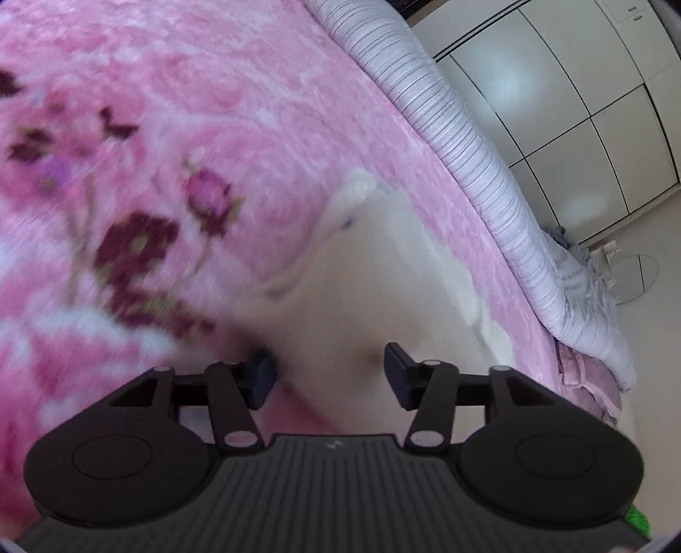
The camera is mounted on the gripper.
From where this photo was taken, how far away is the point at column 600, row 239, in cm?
176.1 cm.
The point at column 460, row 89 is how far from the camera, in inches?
65.7 in.
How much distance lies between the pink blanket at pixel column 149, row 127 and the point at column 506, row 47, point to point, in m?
2.211 m.
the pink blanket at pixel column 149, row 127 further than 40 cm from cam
No.
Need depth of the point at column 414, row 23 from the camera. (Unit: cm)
146.0 cm.
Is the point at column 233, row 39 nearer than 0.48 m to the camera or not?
Yes.
